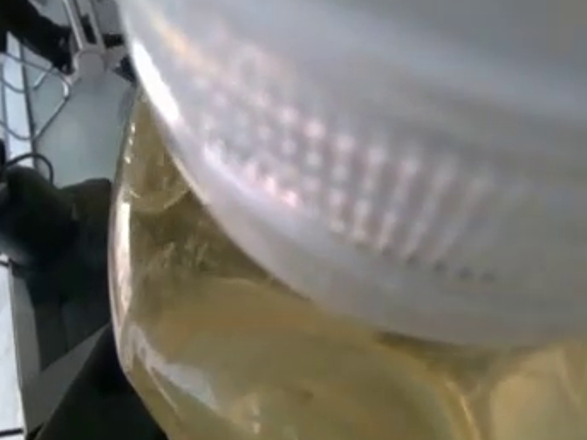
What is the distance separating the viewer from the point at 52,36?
2.837m

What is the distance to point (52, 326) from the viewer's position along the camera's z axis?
1.735ft

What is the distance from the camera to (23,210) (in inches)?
20.84

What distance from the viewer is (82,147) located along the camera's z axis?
8.789 ft

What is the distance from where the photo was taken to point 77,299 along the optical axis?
1.729 ft

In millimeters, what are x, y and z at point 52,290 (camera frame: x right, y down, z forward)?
(-239, 71, 552)

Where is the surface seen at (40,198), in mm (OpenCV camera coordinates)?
(-244, -20, 540)

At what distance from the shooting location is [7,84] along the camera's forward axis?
3390mm

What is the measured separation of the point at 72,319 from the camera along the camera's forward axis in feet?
1.704

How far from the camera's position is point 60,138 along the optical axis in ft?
9.432

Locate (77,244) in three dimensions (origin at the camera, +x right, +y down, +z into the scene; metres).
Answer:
(-0.216, 0.025, 0.561)

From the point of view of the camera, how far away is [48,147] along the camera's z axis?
2.908 m
